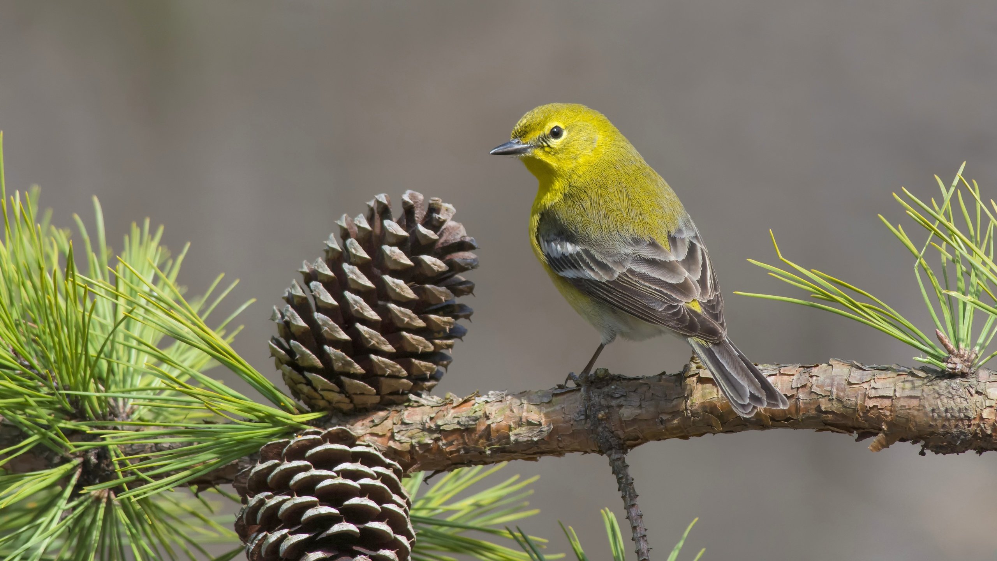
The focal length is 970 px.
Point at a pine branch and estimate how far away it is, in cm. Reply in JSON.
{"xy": [670, 415], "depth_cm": 28.2}
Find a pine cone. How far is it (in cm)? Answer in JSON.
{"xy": [376, 309], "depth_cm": 29.4}
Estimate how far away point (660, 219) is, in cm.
43.2
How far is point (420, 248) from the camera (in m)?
0.30
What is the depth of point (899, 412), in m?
0.26
